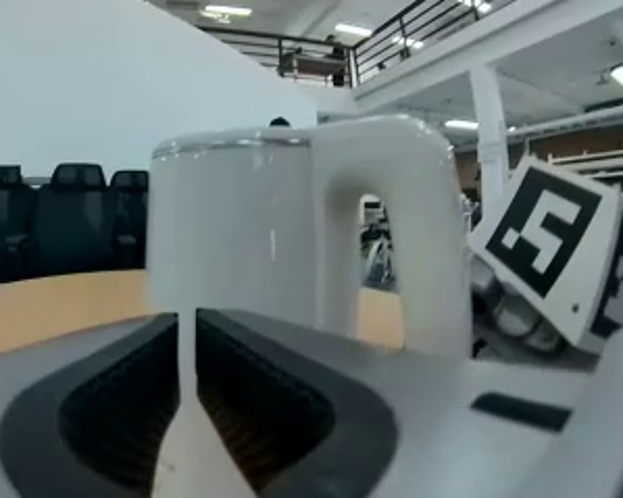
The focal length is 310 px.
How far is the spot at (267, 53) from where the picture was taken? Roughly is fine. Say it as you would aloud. Five hundred ten centimetres.
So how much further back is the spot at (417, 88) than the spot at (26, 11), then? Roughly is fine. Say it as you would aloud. Two hundred eighty-three centimetres.
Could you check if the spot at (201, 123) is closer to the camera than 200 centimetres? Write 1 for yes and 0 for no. 0
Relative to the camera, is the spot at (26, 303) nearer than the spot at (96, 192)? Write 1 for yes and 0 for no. 1
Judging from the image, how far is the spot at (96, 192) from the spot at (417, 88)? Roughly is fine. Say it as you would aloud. Four hundred fifty-six centimetres.
